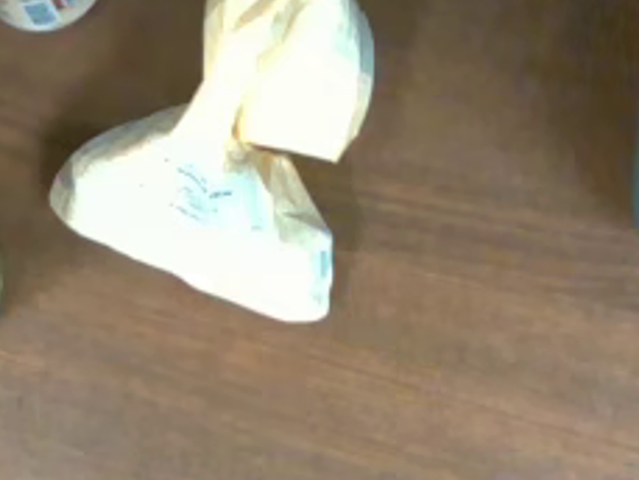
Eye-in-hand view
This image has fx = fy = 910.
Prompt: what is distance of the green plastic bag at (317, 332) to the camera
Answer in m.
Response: I can't find the green plastic bag in this picture.

